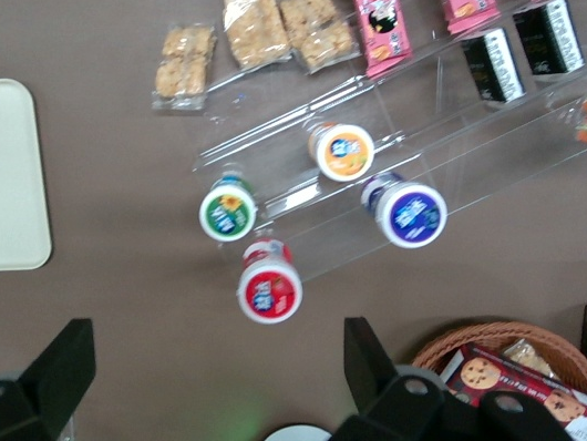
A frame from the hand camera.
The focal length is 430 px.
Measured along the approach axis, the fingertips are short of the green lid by 0.270 metres.
